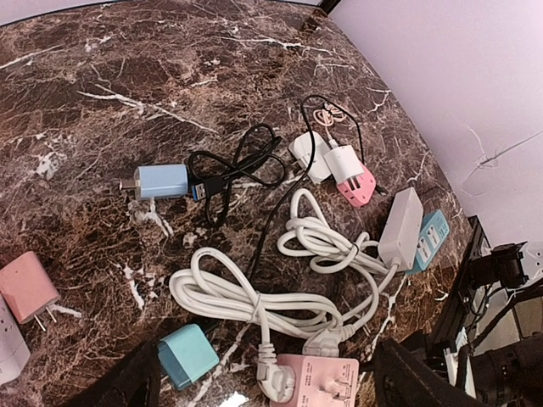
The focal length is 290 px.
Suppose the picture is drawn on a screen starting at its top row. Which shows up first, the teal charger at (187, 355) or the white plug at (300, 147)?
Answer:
The white plug.
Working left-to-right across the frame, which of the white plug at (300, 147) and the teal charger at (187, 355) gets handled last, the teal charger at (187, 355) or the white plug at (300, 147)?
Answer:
The white plug.
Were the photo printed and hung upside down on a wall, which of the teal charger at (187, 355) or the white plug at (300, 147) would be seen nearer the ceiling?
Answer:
The teal charger.
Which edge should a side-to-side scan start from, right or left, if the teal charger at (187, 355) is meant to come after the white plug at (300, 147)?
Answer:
Right.
